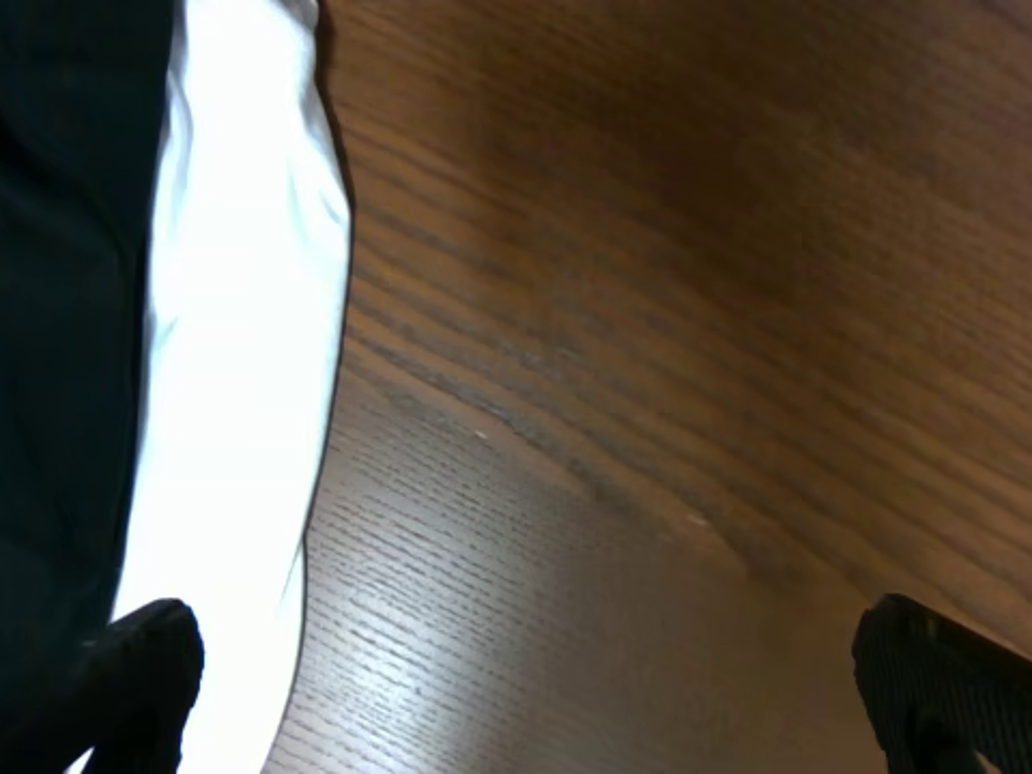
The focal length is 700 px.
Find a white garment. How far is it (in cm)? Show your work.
Position in the image: (252, 213)
Edges: (146, 376), (330, 394)
Size in the image = sqrt((330 - 146)**2 + (394 - 376)**2) = 185 px
Real size ~ 5.8 cm
Depth = focal length * real size / size in the image = 700 * 5.8 / 185 = 21.9 cm
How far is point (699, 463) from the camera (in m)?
0.24
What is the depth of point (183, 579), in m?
0.23
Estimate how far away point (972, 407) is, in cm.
23.6
